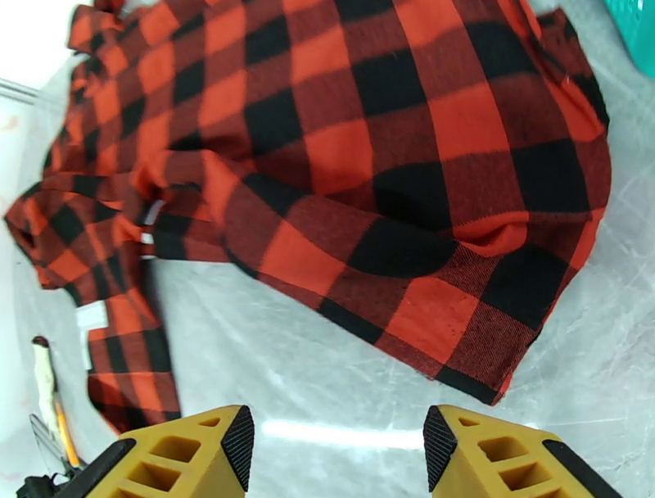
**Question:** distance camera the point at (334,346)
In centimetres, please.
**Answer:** 19.8

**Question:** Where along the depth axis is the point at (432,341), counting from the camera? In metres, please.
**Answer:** 0.175

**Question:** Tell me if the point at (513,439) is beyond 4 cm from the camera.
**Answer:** Yes

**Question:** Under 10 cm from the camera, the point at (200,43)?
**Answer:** No

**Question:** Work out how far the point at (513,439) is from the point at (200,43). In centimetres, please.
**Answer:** 33.8

